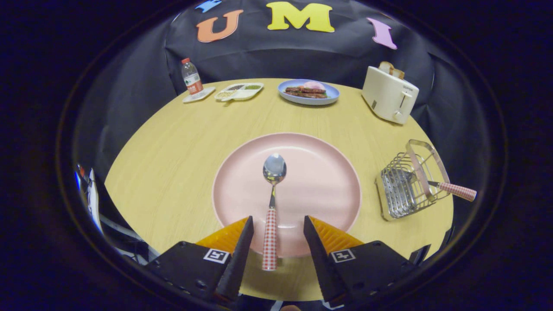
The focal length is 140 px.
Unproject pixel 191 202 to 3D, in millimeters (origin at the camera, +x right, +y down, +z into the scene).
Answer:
(-138, 78, 174)

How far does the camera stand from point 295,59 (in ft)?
1.739

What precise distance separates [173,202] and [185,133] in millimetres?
208

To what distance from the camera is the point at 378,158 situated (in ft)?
0.750

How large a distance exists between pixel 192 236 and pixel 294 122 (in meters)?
0.320

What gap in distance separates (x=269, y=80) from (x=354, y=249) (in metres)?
0.687

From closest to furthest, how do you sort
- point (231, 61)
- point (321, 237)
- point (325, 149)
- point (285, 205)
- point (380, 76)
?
point (321, 237), point (285, 205), point (325, 149), point (380, 76), point (231, 61)

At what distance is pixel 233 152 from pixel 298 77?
25.99 inches

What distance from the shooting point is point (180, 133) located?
0.961 feet

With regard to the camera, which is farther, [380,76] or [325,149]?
[380,76]

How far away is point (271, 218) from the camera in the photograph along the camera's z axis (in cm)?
13.8

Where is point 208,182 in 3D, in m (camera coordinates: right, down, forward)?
(-0.116, 0.044, 0.199)

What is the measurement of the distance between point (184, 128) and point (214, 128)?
0.346ft

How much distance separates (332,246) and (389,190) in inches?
6.09

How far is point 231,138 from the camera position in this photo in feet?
0.883

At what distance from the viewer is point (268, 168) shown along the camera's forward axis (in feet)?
0.651

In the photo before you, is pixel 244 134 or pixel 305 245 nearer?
pixel 305 245

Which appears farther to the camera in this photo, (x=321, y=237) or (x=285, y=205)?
(x=285, y=205)

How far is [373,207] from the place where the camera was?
0.163m

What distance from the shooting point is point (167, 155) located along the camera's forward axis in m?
0.240

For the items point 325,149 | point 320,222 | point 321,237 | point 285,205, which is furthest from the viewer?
point 325,149

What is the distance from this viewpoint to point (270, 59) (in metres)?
0.545

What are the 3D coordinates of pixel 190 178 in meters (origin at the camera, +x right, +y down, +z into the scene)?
(-0.157, 0.040, 0.203)
